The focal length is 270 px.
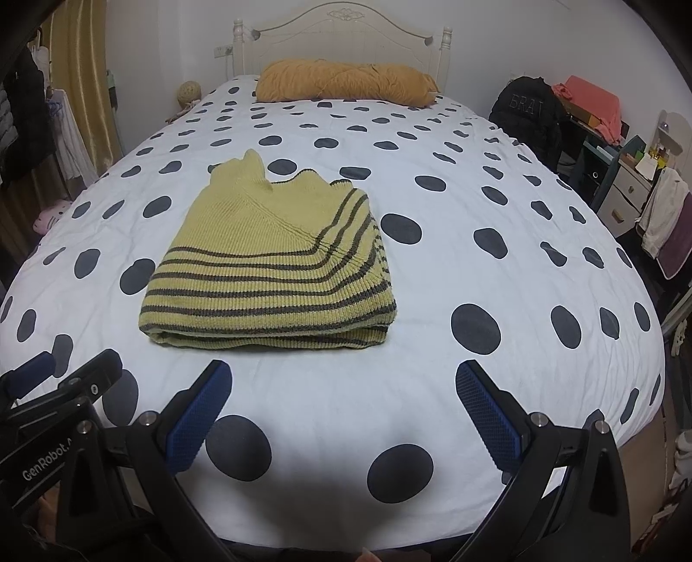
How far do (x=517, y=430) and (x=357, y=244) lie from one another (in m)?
0.21

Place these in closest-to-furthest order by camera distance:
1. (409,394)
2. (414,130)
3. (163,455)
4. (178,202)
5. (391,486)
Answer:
1. (163,455)
2. (391,486)
3. (409,394)
4. (178,202)
5. (414,130)

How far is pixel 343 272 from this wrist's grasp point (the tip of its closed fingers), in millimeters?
112

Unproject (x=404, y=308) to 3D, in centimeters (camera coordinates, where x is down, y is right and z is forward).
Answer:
(2.4, 6.6, 28.4)

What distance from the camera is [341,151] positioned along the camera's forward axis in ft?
1.78

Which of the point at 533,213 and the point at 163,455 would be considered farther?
the point at 533,213

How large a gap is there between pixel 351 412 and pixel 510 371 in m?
0.17

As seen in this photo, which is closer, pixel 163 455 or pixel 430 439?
pixel 163 455

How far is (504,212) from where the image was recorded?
16.73 inches

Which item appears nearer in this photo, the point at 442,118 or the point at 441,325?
the point at 441,325

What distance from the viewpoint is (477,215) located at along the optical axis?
405mm

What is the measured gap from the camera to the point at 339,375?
234mm

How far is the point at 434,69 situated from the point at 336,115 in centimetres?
131.0

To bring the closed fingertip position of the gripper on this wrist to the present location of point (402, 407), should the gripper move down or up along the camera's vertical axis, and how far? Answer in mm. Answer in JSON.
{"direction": "down", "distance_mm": 71}

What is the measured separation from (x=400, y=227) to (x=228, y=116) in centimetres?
89.9

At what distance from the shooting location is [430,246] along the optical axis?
35.0 cm

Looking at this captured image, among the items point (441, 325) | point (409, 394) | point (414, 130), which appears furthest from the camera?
point (414, 130)

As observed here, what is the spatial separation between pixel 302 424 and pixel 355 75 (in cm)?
129.7

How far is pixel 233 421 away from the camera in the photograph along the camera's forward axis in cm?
19.6

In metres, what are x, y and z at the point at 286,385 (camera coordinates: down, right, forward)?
(0.089, -0.051, 0.223)

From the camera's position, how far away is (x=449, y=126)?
82.0 cm

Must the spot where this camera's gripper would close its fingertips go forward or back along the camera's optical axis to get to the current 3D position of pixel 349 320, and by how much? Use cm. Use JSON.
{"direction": "forward", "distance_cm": 8.8}

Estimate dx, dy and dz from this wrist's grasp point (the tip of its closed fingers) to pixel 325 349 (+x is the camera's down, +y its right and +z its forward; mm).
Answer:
(24, -18, 121)

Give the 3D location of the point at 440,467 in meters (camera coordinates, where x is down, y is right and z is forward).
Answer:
(0.157, 0.084, 0.180)

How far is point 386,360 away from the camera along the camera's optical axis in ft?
0.81

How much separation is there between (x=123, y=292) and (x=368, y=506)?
377 millimetres

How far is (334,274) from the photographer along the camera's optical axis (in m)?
0.23
